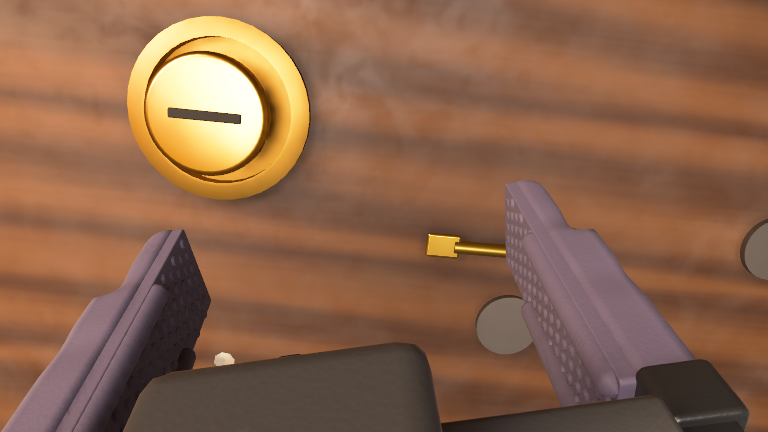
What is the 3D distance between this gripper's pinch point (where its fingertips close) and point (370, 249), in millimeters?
221

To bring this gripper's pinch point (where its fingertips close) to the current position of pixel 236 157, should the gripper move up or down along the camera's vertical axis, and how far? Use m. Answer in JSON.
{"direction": "up", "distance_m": 0.045}

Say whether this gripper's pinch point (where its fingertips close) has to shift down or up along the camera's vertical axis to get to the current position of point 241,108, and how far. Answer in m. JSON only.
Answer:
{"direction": "up", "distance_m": 0.074}

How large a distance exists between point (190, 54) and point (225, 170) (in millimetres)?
71

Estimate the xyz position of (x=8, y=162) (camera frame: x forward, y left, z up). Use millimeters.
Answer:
(354, 260, 37)

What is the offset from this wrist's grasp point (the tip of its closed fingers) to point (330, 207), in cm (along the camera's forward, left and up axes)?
(21.1, 2.8, 1.5)

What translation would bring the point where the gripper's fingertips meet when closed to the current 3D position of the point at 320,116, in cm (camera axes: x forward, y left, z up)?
(19.4, 3.3, 7.7)

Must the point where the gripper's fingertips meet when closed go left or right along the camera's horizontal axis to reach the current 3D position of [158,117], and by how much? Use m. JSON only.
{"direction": "left", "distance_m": 0.127}

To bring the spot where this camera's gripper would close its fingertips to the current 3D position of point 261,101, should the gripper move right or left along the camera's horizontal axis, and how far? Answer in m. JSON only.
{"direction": "left", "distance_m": 0.064}

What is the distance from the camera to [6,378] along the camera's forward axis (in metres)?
0.40

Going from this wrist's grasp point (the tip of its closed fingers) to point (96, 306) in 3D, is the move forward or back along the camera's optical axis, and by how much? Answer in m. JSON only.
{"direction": "back", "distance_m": 0.036}

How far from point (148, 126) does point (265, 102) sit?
7.3 cm

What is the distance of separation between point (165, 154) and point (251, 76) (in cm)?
7.3

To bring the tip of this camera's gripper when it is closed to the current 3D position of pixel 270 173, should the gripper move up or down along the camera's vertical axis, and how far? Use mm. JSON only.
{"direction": "up", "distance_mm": 38}

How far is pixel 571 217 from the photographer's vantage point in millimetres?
375

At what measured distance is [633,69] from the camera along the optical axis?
348 millimetres

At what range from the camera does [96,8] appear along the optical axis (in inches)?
12.98

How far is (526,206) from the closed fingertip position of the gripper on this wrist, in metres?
0.05

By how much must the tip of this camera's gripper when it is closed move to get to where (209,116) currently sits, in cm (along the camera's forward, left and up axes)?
(15.3, 9.6, 6.9)

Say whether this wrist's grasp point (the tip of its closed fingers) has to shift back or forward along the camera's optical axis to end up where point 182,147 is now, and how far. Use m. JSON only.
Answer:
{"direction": "forward", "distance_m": 0.159}
